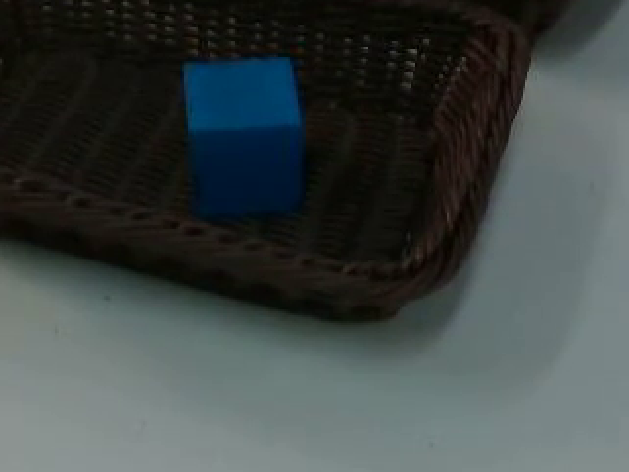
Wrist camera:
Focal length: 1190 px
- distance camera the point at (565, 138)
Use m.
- 0.617 meters
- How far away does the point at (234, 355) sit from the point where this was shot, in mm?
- 501 millimeters
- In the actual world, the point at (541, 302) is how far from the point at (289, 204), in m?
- 0.120 meters
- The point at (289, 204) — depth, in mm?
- 547 millimeters
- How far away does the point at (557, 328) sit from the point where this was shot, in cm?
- 52.1 centimeters
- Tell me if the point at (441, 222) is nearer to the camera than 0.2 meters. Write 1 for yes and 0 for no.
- 0
